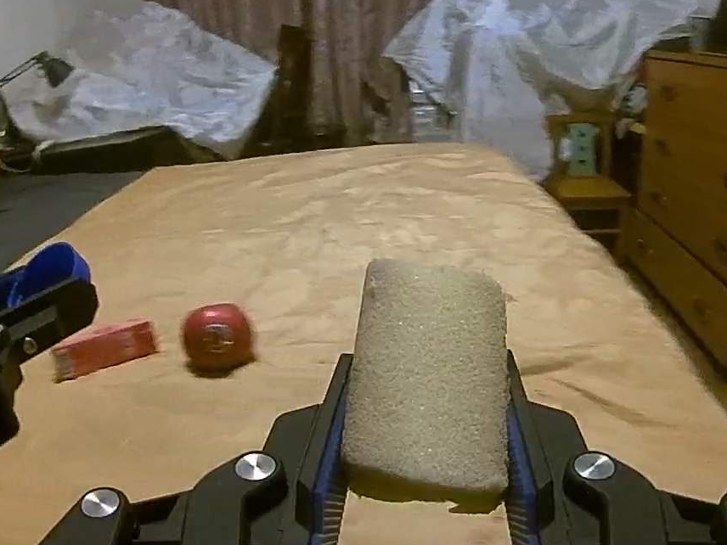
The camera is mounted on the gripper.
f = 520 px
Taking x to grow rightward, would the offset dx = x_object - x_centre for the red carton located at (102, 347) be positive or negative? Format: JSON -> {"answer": "negative"}
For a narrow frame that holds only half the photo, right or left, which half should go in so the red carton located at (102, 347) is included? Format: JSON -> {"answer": "left"}
